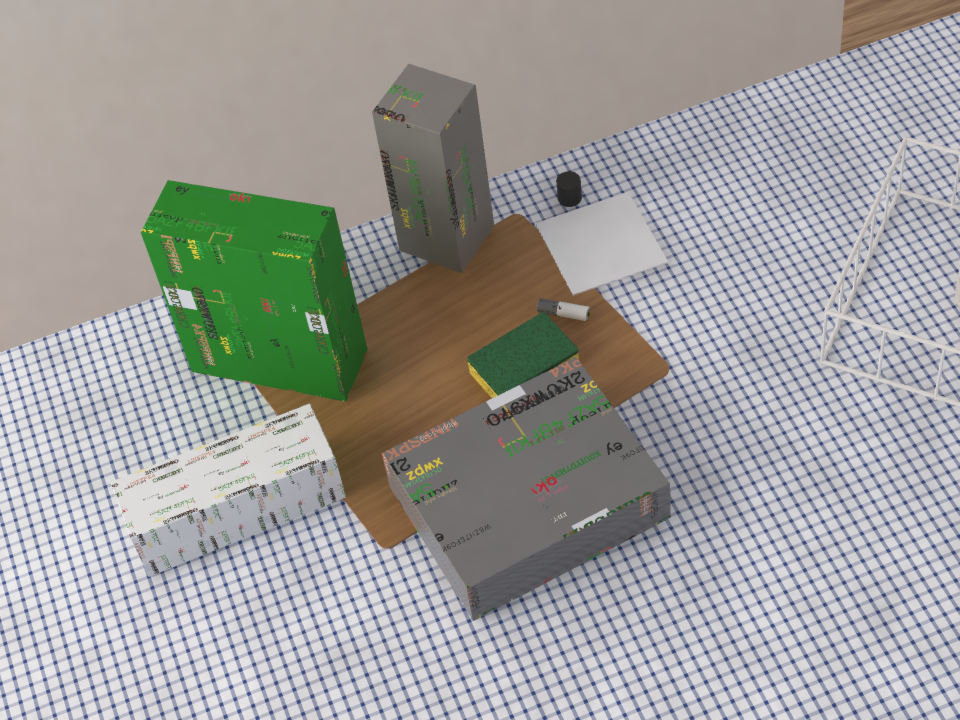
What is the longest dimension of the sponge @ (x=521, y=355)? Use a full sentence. The longest visible dimension of the sponge @ (x=521, y=355) is 0.09 meters.
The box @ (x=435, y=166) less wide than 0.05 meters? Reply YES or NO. NO
